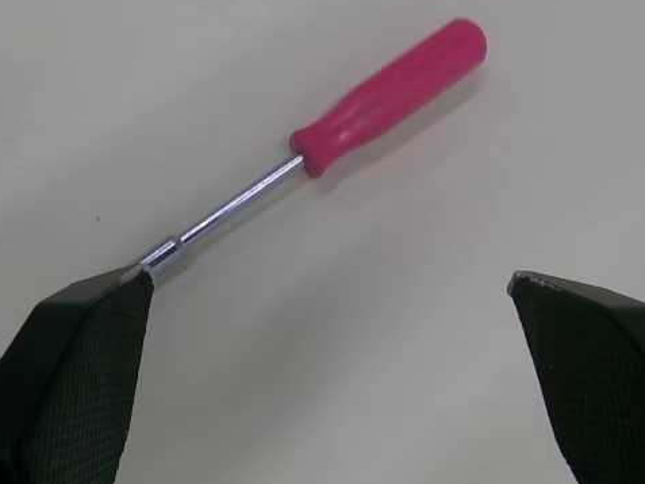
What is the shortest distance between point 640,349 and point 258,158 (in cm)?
14.9

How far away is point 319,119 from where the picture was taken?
19.0 centimetres

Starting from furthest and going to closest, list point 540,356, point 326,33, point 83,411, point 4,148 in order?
1. point 326,33
2. point 4,148
3. point 540,356
4. point 83,411

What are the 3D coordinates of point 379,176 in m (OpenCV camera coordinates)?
(0.021, -0.025, 0.202)

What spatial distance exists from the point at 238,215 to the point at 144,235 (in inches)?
1.35

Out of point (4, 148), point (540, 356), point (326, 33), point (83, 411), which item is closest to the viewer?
point (83, 411)

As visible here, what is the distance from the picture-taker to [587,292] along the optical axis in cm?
8.3

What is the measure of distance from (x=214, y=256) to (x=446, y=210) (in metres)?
0.089

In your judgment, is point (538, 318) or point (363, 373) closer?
point (538, 318)

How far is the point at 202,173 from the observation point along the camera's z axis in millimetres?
192

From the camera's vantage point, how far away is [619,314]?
0.242 ft

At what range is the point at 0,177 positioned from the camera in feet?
0.588

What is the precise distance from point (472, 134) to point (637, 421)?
0.515 ft

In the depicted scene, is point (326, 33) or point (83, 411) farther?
point (326, 33)

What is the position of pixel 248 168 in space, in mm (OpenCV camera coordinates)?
(-28, -27, 195)

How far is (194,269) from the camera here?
18.6 centimetres

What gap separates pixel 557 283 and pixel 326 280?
0.110 metres

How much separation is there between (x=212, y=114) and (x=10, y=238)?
8.4 centimetres

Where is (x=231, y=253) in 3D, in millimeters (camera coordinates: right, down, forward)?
(-33, 4, 189)

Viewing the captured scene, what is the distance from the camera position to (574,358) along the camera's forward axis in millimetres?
82

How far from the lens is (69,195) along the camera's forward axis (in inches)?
7.20

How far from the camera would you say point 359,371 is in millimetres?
188

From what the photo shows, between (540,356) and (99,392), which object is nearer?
(99,392)
